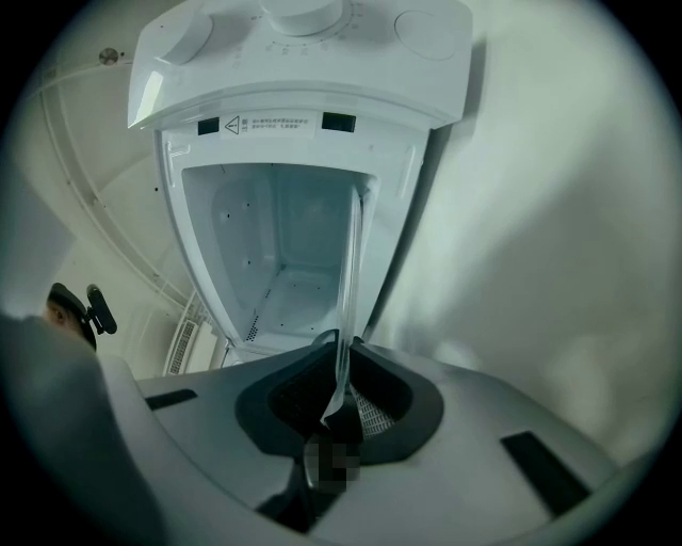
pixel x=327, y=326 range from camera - 0.32 metres
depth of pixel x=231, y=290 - 0.21 metres
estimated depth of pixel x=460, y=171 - 0.09 metres
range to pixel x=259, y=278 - 0.33 metres
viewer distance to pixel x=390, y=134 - 0.09 metres
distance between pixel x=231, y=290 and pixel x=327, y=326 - 0.20 metres
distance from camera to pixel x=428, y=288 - 0.12 metres
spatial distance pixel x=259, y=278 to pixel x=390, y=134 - 0.35 metres
